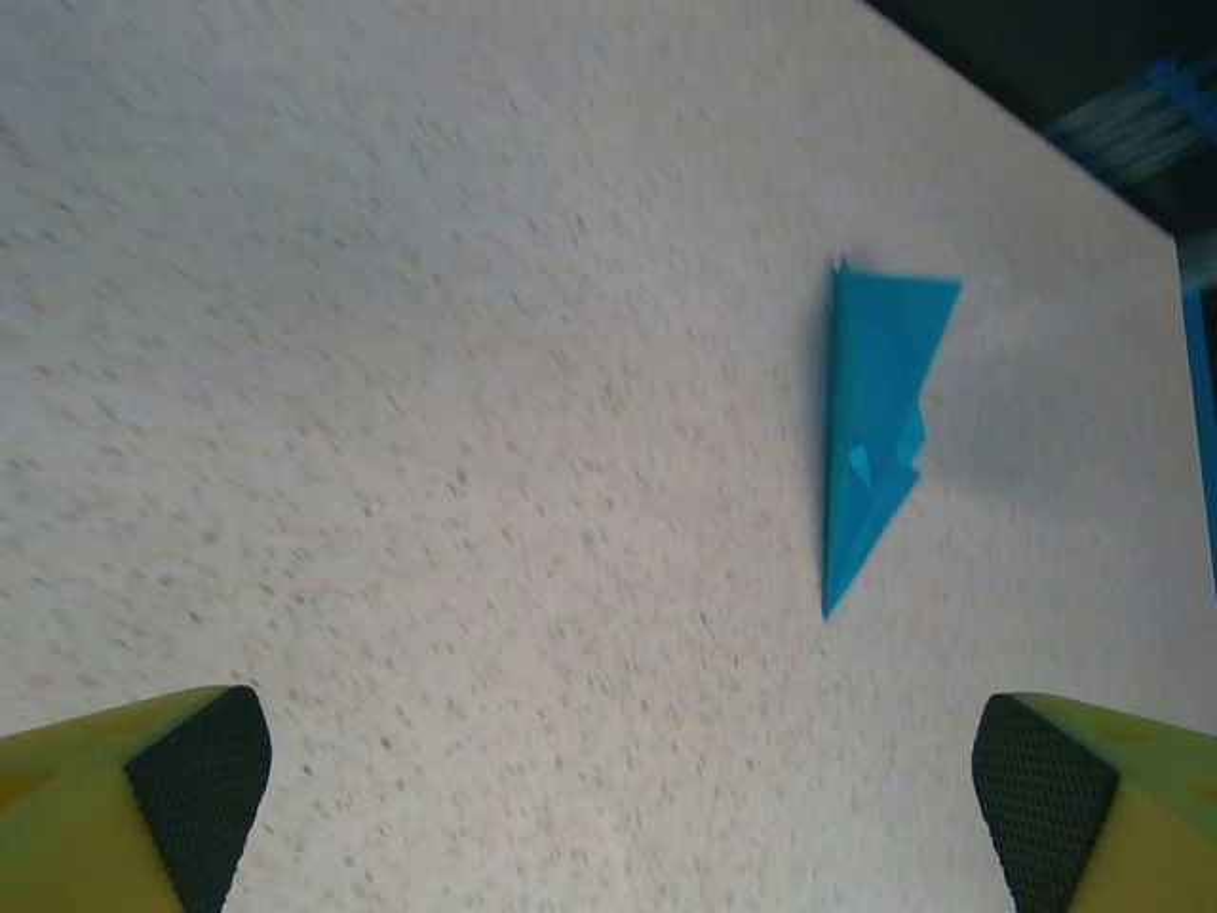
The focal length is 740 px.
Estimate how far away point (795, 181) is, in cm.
45.2
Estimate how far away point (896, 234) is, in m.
0.497
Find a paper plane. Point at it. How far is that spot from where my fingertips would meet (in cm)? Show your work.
Where the fingertips would meet: pixel (618, 727), depth: about 9.3 cm
Paper plane: pixel (869, 421), depth: about 40.1 cm
Ahead = object depth - fingertip depth = 40.1 - 9.3 = 30.8 cm
Right of the fingertips: about 14.0 cm
Down from the fingertips: about -5.3 cm
Total distance = sqrt(ahead^2 + right^2 + down^2) = sqrt(30.8^2 + 14.0^2 + (-5.3)^2) = 34.2 cm
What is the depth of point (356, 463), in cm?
28.5
